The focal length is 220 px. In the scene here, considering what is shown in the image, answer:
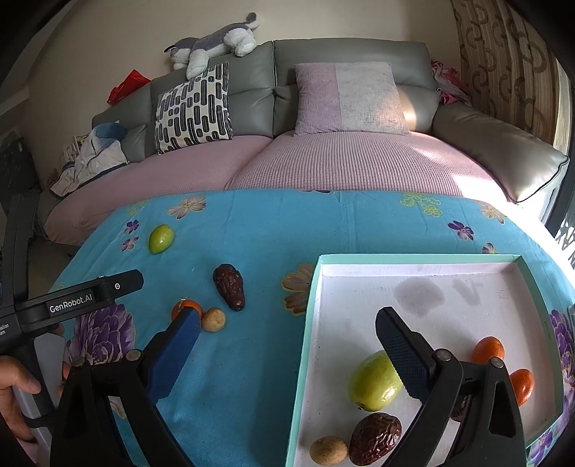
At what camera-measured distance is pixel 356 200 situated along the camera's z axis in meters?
0.345

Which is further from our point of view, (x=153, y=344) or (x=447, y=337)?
(x=447, y=337)

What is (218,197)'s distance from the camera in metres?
0.411

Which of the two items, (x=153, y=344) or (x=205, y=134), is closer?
(x=153, y=344)

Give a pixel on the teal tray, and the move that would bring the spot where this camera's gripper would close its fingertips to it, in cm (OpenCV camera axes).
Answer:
[307,336], offset (1.6, 3.4, 3.5)

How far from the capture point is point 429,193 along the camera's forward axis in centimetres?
36.9

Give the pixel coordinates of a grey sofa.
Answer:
[353,51]

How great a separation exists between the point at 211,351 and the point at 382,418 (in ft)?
0.534

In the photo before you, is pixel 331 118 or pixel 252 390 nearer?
pixel 252 390

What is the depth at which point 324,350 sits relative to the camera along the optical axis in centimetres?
17.7

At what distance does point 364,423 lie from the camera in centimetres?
10.6

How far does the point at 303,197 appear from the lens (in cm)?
37.0

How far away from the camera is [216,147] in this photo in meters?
0.726

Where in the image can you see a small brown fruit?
(213, 319)

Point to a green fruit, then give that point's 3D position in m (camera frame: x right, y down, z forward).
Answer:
(373,384), at (0.059, 0.092, 0.119)

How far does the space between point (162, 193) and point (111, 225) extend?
0.574ft

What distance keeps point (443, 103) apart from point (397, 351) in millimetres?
1111

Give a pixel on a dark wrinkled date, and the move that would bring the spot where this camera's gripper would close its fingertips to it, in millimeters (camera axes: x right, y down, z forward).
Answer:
(229, 287), offset (-61, 6, 96)

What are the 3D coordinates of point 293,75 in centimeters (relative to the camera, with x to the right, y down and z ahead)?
(3.1, -78.1, 78.0)

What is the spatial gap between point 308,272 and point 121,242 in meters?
0.365

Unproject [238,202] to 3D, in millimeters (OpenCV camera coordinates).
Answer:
(-85, -81, 384)

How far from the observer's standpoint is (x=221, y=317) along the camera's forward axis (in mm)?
207
